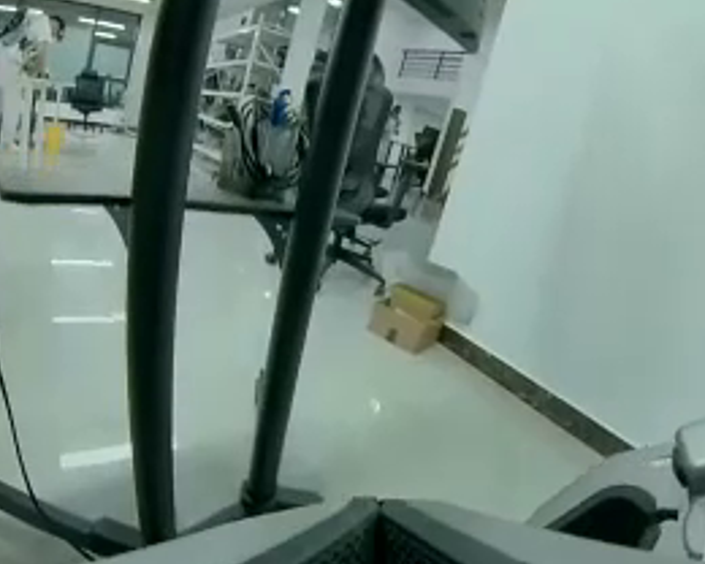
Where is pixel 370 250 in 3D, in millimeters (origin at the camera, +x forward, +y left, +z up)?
(2284, -98, 176)

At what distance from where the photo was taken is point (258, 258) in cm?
231.0

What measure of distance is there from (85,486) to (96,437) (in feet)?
0.473

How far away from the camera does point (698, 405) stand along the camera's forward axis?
99.2cm

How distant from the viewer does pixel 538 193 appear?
1.429 metres

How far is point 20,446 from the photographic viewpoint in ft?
2.272

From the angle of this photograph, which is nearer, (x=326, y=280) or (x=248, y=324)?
(x=248, y=324)

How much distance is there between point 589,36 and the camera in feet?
4.053

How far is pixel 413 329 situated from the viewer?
1625mm

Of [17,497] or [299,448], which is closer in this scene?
[17,497]

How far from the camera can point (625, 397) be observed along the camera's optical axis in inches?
46.39

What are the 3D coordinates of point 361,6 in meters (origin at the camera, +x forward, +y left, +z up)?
(0.423, -0.009, 0.316)

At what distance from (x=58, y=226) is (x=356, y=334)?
1715 millimetres

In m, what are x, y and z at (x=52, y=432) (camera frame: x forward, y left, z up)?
(0.760, 0.665, -0.325)

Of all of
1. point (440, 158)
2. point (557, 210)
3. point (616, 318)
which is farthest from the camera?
point (440, 158)

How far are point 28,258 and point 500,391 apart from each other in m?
2.032

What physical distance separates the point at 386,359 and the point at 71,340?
1.070 meters

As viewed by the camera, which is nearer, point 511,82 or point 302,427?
point 302,427

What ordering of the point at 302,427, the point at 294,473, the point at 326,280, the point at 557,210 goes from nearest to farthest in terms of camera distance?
the point at 294,473 < the point at 302,427 < the point at 557,210 < the point at 326,280

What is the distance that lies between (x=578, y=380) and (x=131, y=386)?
4.599ft

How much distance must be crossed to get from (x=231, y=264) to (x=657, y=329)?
6.241 feet

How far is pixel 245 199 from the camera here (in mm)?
478

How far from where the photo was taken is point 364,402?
1219 millimetres
